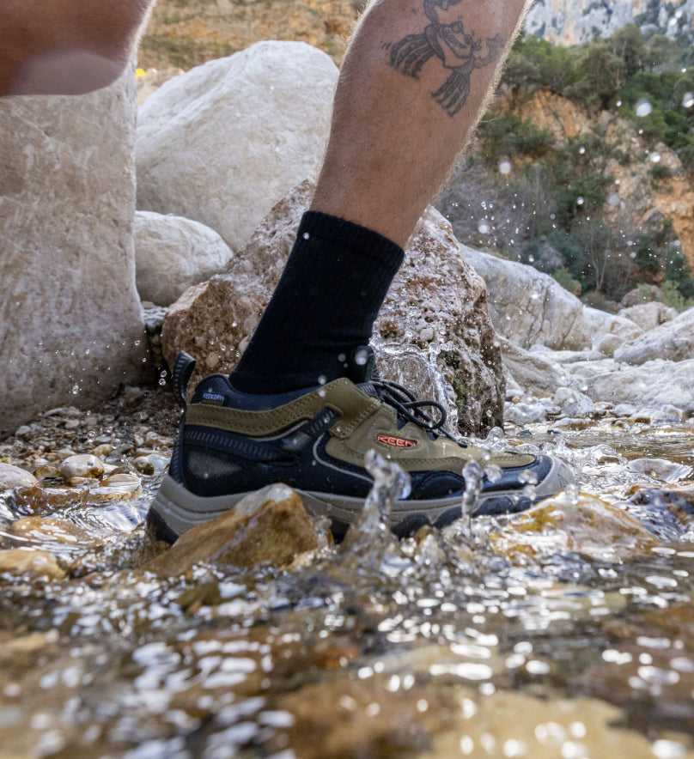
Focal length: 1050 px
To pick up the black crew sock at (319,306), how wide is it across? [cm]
My estimate is 7.6 centimeters.
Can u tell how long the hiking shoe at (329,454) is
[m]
0.283 meters, roughly.
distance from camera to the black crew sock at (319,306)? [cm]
74.5 centimeters.
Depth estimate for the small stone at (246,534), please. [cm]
Roughly 65.7 centimeters from the viewpoint.
